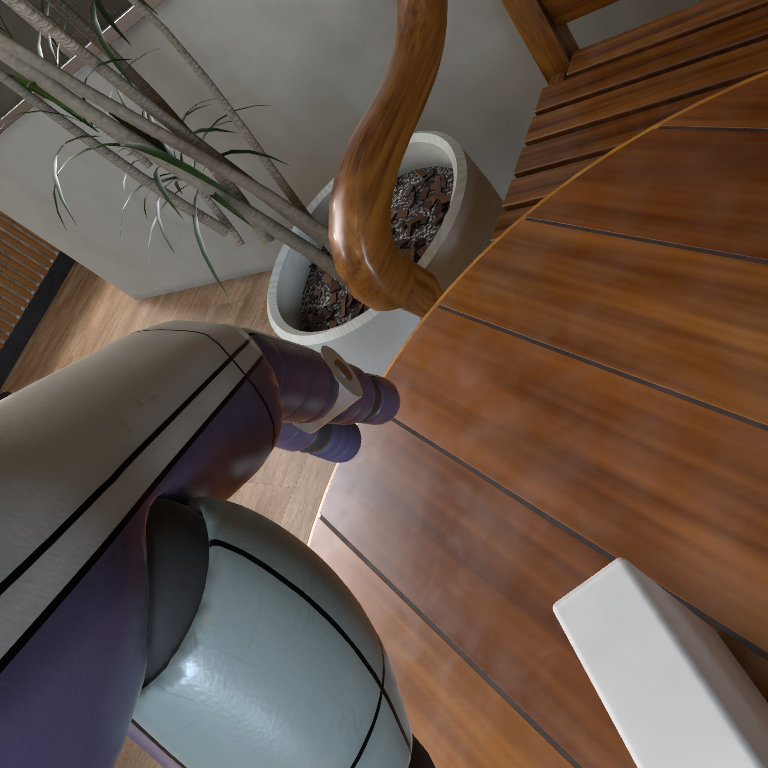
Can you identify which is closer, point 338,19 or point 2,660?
point 2,660

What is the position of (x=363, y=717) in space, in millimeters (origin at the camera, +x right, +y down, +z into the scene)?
(-2, 40, 87)

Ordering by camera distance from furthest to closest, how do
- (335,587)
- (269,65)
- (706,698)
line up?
(269,65)
(706,698)
(335,587)

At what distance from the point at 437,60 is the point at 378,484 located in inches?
25.67

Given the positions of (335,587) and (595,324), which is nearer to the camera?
(335,587)

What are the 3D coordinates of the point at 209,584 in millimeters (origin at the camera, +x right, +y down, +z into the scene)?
(-19, 22, 79)

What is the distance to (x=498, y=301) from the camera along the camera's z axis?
0.555 metres

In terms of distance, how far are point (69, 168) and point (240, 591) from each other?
8.610ft

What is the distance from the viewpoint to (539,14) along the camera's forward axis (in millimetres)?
1148

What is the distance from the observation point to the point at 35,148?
7.668ft

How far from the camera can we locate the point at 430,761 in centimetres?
10.2

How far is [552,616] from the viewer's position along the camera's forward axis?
0.398m

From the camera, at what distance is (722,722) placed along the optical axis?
0.229m

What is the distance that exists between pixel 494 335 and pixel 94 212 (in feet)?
7.989

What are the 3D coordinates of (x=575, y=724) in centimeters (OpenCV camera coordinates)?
(9.6, 17.1, 36.1)

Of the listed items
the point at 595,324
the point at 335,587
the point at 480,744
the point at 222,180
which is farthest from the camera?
the point at 222,180

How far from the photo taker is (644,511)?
0.394 m

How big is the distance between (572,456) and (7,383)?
411.0 cm

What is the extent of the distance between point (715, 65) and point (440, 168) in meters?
0.593

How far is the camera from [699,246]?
1.503 ft

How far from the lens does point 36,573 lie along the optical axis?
62 millimetres

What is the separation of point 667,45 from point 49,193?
224.9 cm

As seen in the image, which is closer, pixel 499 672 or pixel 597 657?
pixel 597 657
